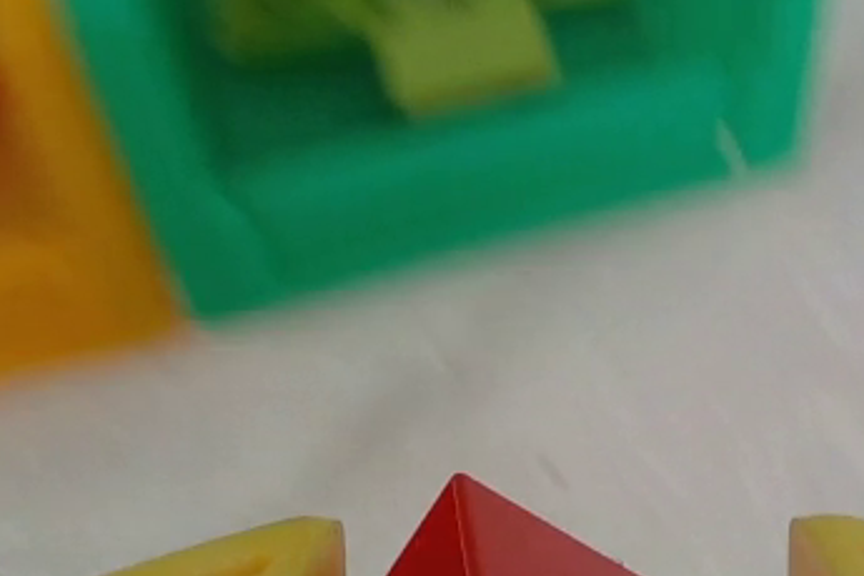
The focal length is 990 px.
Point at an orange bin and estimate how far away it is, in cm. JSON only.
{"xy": [11, 264], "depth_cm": 15.6}
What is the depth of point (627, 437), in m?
0.211
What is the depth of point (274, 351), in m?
0.204
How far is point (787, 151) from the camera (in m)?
0.196
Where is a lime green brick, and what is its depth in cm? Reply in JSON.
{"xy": [467, 46], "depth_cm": 18.6}
